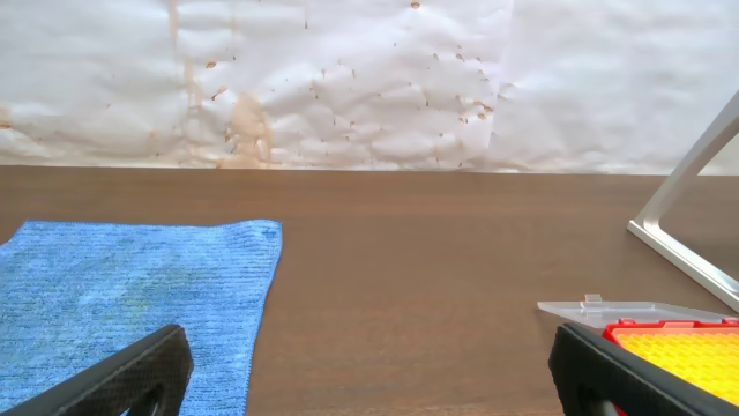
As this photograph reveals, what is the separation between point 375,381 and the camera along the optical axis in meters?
0.281

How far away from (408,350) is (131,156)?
52.4 cm

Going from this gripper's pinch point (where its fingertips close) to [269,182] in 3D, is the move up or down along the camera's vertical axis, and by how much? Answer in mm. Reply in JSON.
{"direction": "up", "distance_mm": 76}

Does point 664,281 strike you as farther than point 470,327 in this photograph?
Yes

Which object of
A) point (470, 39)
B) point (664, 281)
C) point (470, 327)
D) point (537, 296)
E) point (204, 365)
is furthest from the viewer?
point (470, 39)

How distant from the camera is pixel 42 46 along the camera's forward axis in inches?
20.03

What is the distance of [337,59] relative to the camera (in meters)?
0.549

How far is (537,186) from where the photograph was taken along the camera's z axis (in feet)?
1.958

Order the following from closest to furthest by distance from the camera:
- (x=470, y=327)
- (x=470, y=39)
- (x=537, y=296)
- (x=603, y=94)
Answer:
(x=470, y=327)
(x=537, y=296)
(x=470, y=39)
(x=603, y=94)

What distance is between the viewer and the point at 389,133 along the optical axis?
602 millimetres

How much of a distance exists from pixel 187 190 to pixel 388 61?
1.134 feet

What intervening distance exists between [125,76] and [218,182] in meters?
0.198

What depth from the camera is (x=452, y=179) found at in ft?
1.979

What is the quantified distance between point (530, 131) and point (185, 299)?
564 millimetres

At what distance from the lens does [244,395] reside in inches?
10.33

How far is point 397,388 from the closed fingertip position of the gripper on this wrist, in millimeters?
207

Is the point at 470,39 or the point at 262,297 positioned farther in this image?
the point at 470,39

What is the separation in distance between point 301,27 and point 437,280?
394 millimetres

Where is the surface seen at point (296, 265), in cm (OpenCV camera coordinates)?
(-6.9, 5.9, 39.6)

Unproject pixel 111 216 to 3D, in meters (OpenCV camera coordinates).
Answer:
(-0.308, 0.009, 0.458)

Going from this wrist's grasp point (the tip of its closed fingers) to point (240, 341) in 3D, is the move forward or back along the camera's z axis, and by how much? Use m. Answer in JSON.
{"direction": "forward", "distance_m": 0.206}

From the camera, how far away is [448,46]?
0.552m

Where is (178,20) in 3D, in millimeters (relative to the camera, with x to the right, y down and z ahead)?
(-251, -259, 510)

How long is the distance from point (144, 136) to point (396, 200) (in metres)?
0.397

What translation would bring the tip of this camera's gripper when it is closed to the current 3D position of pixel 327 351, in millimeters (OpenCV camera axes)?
(-28, 80, 206)

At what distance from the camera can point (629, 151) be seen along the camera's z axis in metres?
0.651
